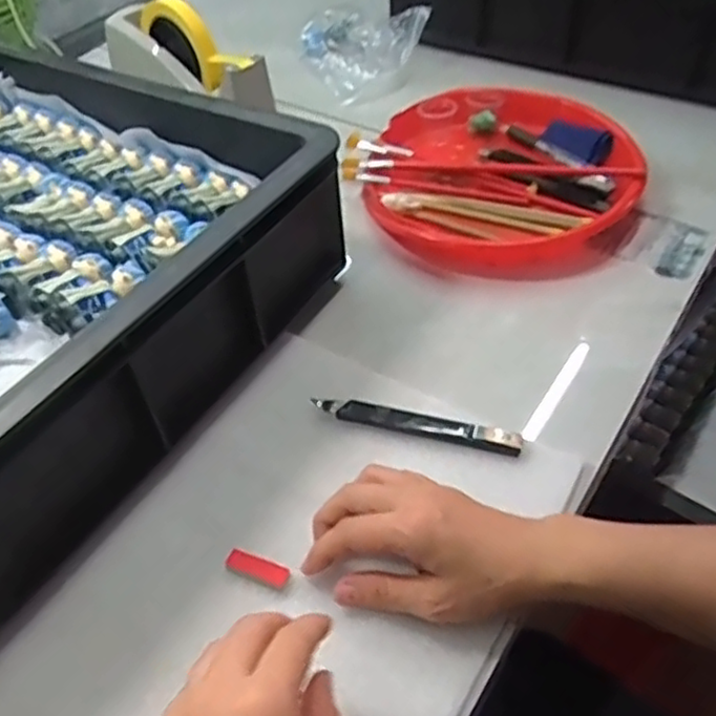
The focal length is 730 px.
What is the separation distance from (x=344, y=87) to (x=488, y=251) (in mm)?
326

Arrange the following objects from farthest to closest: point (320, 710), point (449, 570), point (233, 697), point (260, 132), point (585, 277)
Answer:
point (585, 277), point (260, 132), point (449, 570), point (320, 710), point (233, 697)

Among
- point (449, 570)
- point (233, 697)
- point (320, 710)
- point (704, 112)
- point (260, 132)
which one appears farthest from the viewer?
point (704, 112)

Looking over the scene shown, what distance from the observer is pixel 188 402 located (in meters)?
0.53

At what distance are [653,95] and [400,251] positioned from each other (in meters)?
0.42

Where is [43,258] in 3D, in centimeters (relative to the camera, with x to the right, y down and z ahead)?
(-21.4, -6.8, 49.6)

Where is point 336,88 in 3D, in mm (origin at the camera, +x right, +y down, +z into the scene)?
(-24, -303, 819)

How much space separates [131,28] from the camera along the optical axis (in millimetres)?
735

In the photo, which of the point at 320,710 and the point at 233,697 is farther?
the point at 320,710

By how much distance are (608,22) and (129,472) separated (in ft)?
2.23

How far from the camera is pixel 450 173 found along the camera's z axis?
0.70 meters

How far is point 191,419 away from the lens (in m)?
0.53

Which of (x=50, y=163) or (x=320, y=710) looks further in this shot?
(x=50, y=163)

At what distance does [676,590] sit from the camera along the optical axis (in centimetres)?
36.9

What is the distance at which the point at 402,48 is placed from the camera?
0.82m

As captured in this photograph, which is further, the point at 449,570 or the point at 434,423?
the point at 434,423

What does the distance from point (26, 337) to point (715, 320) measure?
2.347 ft

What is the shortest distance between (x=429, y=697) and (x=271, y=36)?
87.6cm

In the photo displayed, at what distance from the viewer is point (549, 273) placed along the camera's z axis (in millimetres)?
617

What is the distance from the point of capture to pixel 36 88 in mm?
651

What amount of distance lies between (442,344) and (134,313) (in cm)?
23.1

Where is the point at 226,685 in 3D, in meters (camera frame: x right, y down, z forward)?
(-0.050, 0.124, 0.276)

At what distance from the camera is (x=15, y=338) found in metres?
0.47
